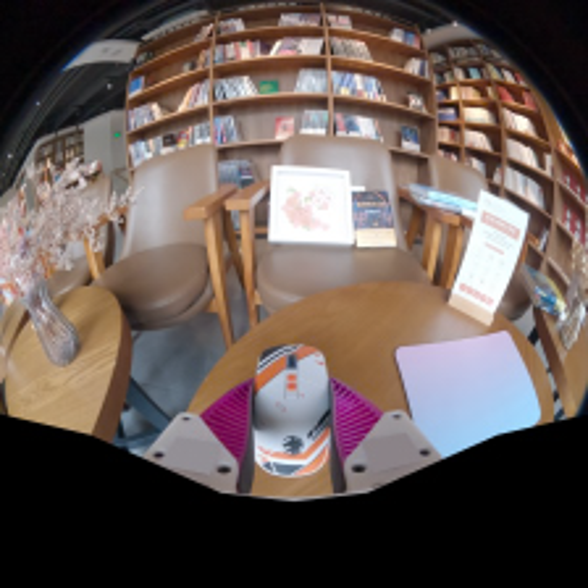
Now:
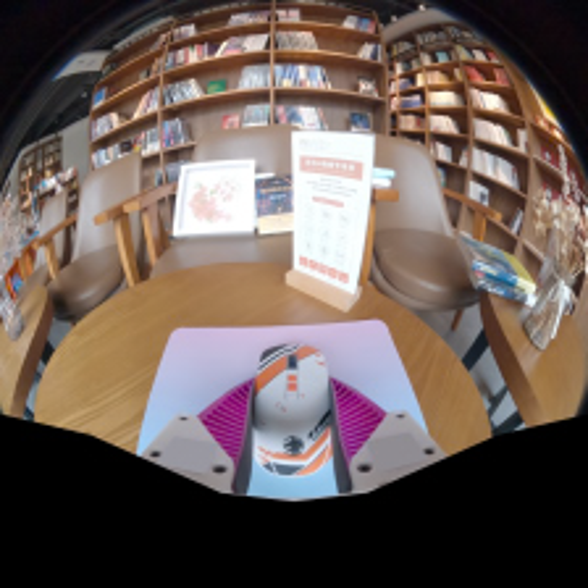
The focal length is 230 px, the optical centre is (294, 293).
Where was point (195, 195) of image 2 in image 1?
[288, 200]
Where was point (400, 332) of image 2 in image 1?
[515, 339]
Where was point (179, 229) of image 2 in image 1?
[274, 234]
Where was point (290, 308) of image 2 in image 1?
[461, 324]
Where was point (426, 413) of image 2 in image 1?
[534, 385]
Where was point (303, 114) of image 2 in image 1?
[360, 124]
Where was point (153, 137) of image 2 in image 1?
[203, 133]
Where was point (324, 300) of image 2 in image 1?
[475, 317]
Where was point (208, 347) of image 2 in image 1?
[431, 360]
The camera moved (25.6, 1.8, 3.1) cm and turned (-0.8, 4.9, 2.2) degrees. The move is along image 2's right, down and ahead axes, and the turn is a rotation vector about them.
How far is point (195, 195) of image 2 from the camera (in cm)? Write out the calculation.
In image 1: (288, 200)
Lens distortion: too large to triangulate
Estimated depth ≈ 70.5 cm
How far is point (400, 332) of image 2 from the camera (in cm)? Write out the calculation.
In image 1: (515, 339)
Lens distortion: too large to triangulate
Estimated depth ≈ 25.9 cm
